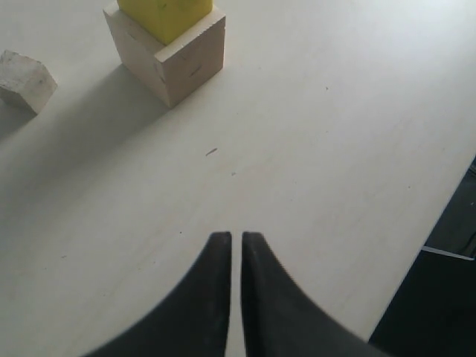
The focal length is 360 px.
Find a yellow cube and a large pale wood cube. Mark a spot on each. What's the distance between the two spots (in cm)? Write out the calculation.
Yellow cube: at (166, 18), depth ≈ 29.4 cm
Large pale wood cube: at (174, 68), depth ≈ 33.4 cm
Gap in the image plane ≈ 2.9 cm
Depth gap = 33.4 - 29.4 = 4.0 cm
Total distance = sqrt(gap in the image plane^2 + depth gap^2) = sqrt(2.9^2 + 4.0^2) = 4.9 cm
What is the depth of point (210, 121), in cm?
38.5
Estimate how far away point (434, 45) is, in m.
0.443
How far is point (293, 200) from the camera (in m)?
0.359
